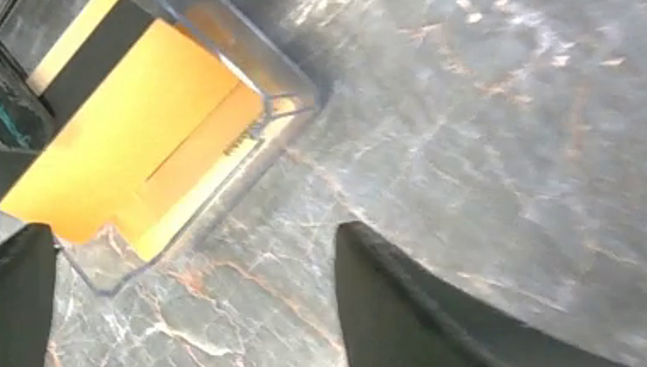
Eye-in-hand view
the surface at (418, 199) z distance from camera - 27.7 centimetres
the surface at (396, 282) z-depth - 11.2 centimetres
lens-to-surface at (535, 247) distance - 26.9 centimetres
distance from camera to the surface at (508, 109) - 26.4 centimetres
the surface at (241, 167) depth from viewpoint - 26.9 centimetres
the surface at (588, 242) depth estimate - 26.4 centimetres
the surface at (325, 337) distance from viewpoint - 29.6 centimetres
